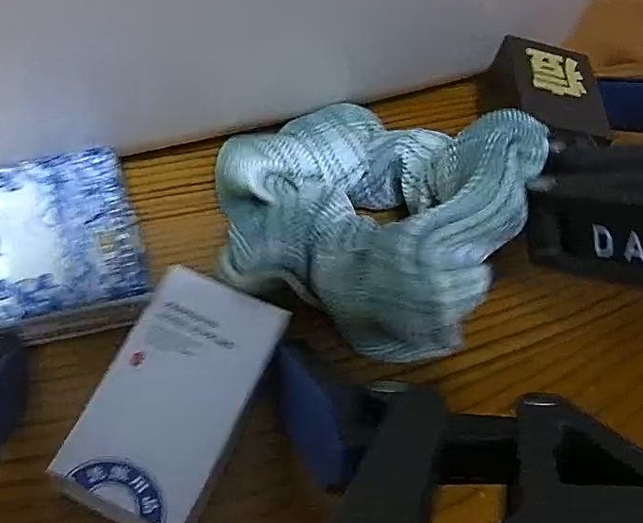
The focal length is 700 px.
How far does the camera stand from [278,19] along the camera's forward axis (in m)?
0.162

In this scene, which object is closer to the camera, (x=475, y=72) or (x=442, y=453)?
(x=442, y=453)

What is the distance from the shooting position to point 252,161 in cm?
17.5

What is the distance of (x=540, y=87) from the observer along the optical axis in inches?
8.05

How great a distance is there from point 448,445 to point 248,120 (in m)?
0.123

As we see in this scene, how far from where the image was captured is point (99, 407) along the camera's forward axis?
141 millimetres

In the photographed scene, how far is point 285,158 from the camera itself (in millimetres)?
177

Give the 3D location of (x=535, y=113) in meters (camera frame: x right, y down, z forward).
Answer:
(0.064, -0.041, 0.198)

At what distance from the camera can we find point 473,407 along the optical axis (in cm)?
17.7

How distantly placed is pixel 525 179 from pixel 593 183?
1.7cm

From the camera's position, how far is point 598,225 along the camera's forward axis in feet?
0.479

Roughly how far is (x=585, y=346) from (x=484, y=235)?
0.217 feet

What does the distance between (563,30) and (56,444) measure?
216 millimetres

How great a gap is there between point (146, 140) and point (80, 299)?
0.052 meters

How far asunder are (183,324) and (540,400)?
3.22 inches

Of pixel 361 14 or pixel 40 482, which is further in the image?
pixel 361 14

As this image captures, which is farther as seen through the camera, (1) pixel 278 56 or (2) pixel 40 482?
(1) pixel 278 56

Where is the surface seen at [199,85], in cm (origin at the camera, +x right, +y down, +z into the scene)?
(-3.0, -4.4, 17.1)

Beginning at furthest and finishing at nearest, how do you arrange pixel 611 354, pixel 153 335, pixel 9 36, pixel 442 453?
pixel 611 354
pixel 153 335
pixel 9 36
pixel 442 453

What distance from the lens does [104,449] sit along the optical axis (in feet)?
0.450

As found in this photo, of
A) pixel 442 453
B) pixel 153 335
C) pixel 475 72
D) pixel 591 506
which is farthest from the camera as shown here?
pixel 475 72

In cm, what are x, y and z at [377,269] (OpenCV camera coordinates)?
(1.2, 0.2, 15.5)

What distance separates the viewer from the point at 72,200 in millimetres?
164
